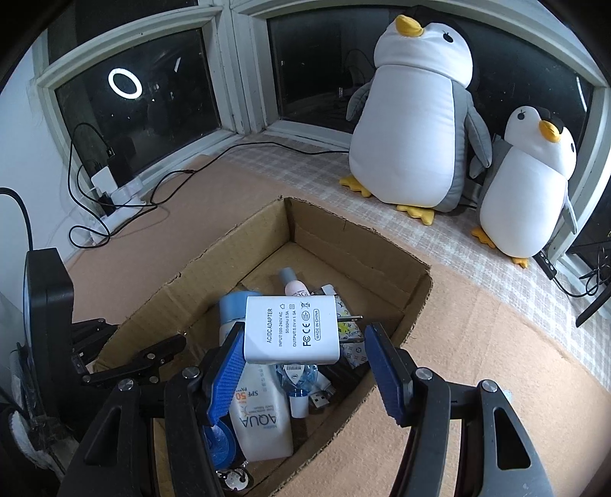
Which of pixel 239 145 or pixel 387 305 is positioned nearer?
pixel 387 305

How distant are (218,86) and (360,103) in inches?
15.16

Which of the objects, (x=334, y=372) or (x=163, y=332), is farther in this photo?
(x=163, y=332)

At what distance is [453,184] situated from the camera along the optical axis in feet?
0.822

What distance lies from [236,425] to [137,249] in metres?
0.302

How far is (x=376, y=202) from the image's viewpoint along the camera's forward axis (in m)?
0.325

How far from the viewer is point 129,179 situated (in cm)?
34.2

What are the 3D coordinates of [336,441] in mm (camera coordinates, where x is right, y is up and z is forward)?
(23, -140, 149)

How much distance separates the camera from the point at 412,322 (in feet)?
0.478

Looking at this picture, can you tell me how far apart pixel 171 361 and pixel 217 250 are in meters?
0.121

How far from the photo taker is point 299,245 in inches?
10.62

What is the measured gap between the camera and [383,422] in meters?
0.155

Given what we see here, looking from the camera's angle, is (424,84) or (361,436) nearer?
(361,436)

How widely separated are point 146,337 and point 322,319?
17.3cm

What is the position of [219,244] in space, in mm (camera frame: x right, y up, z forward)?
(-79, 19, 203)

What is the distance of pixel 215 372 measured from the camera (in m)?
0.075

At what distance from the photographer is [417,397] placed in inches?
2.60

